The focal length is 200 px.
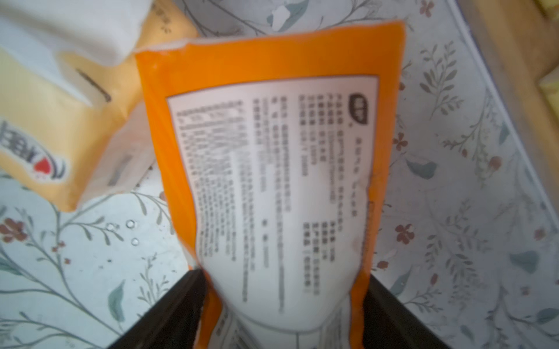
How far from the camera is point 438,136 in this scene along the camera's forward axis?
15.5 centimetres

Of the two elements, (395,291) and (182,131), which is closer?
(182,131)

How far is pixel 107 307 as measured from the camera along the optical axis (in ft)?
0.445

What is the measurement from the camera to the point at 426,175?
15.6cm

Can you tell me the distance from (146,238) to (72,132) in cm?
8.5

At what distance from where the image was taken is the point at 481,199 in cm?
16.4

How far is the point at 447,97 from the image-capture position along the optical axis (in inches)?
6.03

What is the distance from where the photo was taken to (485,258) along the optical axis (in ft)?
0.555

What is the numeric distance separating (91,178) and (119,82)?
1.65 inches

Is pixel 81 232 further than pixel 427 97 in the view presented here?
No

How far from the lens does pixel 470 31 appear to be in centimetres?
14.7

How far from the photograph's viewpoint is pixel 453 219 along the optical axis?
0.162 metres

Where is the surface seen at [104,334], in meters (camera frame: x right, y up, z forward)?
(-0.121, -0.107, 0.137)

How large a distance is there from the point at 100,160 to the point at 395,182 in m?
0.183

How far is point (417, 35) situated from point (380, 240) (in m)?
0.149

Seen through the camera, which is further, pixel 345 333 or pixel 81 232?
pixel 81 232

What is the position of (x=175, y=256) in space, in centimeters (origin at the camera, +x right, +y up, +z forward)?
(-7.2, -5.6, 13.8)

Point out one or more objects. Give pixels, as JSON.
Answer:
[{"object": "bright orange tissue pack", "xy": [272, 151]}]
